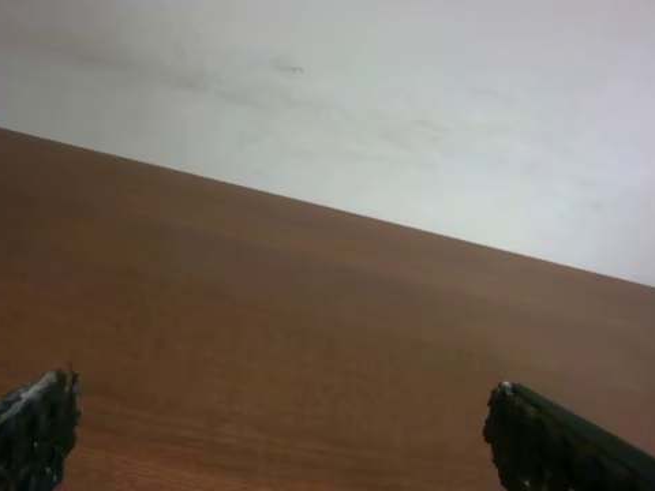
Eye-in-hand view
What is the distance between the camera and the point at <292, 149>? 59.4 centimetres
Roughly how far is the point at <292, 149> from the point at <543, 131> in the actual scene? 32.2 centimetres
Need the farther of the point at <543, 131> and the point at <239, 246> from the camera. The point at <543, 131>
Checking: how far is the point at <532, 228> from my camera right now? 65.1 centimetres
